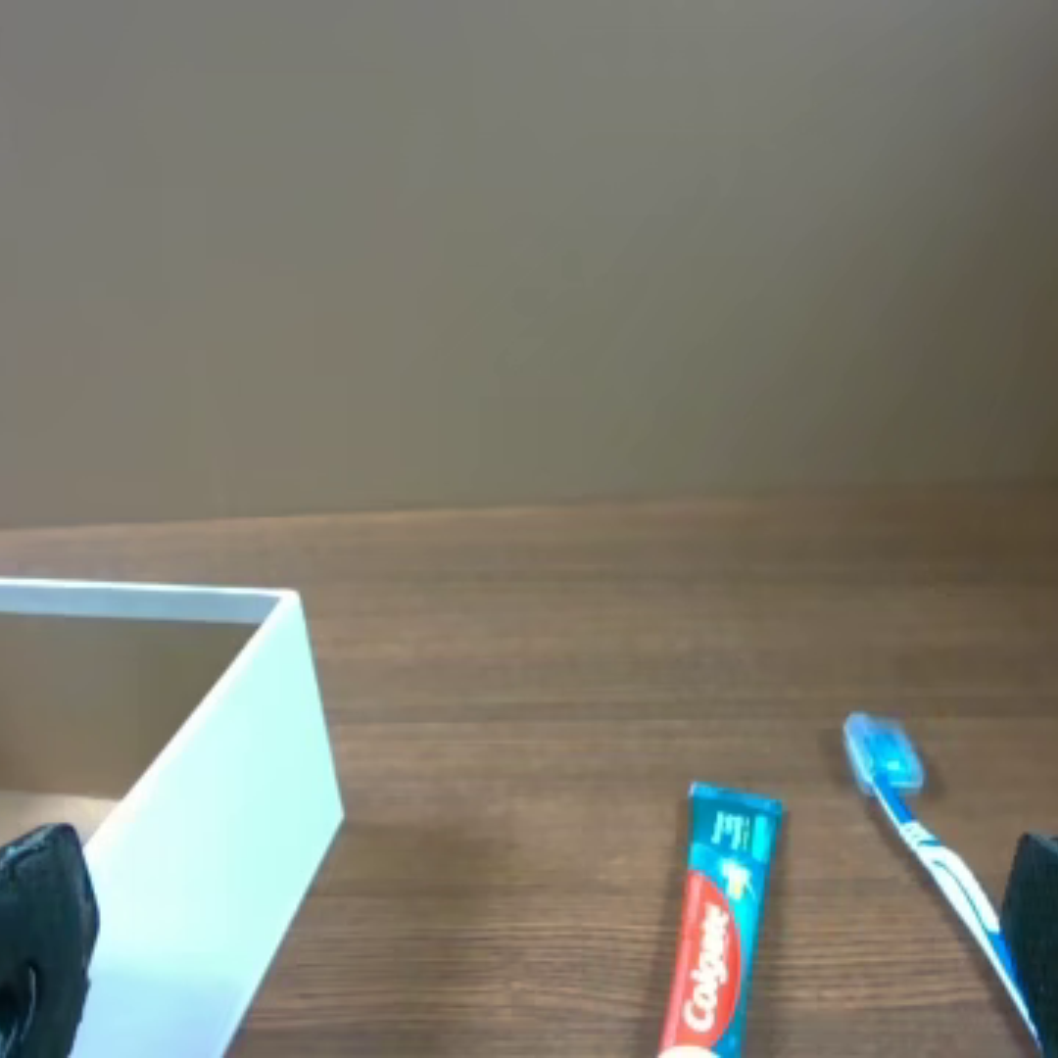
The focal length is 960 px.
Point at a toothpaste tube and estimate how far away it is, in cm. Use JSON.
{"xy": [736, 818], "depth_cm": 35.0}
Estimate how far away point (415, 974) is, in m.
0.304
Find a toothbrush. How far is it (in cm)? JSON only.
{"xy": [886, 762], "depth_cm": 37.1}
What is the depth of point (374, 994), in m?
0.298
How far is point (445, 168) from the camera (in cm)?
53.7
